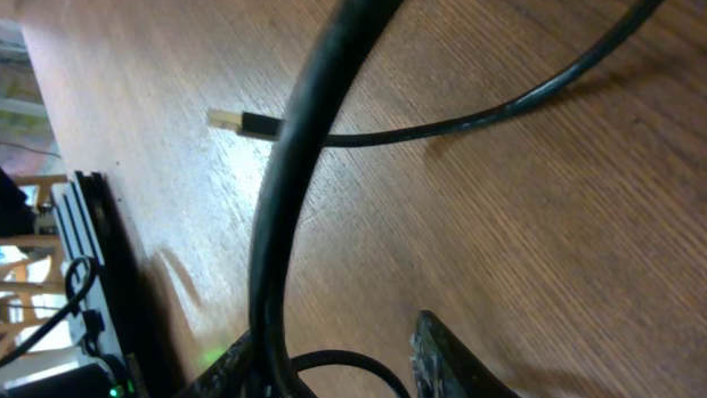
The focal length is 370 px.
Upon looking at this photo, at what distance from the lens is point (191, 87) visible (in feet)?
0.898

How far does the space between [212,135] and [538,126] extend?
20.6cm

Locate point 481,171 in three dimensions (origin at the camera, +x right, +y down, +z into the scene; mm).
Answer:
(55, -12, 158)

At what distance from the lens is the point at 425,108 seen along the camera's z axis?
17.3 cm

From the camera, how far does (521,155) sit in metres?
0.150

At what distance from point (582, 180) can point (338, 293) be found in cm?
12.4

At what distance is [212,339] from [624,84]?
0.266 meters

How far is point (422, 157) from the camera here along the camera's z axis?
173 millimetres

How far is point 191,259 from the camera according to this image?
0.879 feet

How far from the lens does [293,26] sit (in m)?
0.220

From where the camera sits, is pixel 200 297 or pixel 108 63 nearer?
pixel 200 297

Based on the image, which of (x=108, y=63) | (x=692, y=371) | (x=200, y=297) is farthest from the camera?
(x=108, y=63)

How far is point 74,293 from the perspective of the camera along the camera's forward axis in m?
0.308

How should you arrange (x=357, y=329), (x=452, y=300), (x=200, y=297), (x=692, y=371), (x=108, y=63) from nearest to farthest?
(x=692, y=371) → (x=452, y=300) → (x=357, y=329) → (x=200, y=297) → (x=108, y=63)

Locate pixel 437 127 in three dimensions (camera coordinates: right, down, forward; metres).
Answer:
(0.038, -0.032, 0.168)

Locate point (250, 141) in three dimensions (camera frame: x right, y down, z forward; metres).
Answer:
(-0.066, -0.037, 0.237)

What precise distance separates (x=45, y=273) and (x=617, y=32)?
241.6 centimetres

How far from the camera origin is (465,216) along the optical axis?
0.530ft

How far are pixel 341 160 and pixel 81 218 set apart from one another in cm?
26.9

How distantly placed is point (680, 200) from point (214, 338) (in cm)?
25.8

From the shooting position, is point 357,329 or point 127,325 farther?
point 127,325

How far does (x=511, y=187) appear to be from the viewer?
0.152 meters

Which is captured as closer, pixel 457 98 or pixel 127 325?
pixel 457 98
